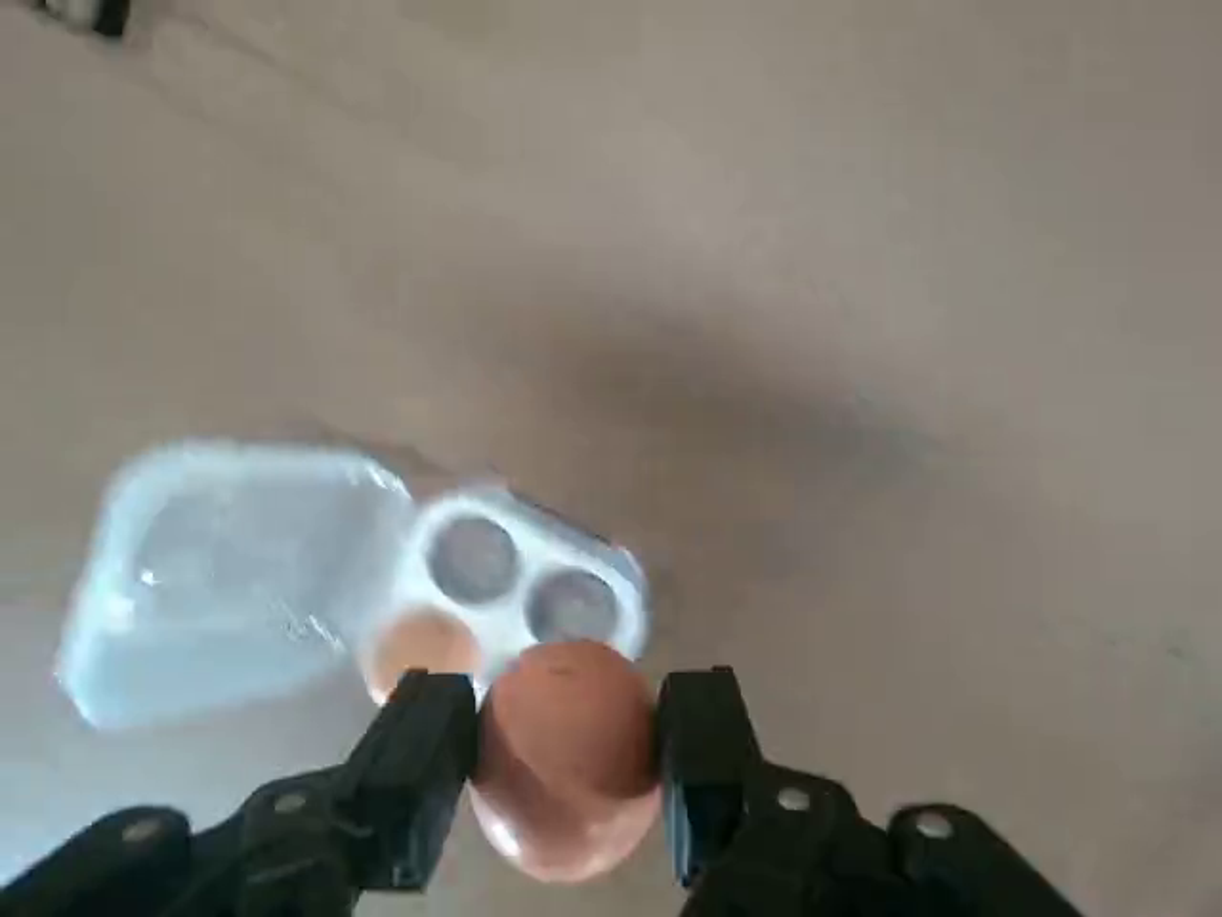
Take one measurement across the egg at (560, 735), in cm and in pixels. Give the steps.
Physical span ≈ 4.2 cm
Endpoints: (553, 644), (572, 880)
Span in pixels = √((572 - 553)² + (880 - 644)²) = 237 px
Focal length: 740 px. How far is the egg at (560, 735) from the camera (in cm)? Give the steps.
Distance = focal length × physical span / span in pixels = 740 × 4.2 / 237 = 13.1 cm
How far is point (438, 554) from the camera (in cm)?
30.6
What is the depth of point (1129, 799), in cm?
32.0
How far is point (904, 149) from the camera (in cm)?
26.9
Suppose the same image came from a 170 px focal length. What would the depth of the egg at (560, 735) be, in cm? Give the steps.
Distance = focal length × physical span / span in pixels = 170 × 4.2 / 237 = 3.0 cm
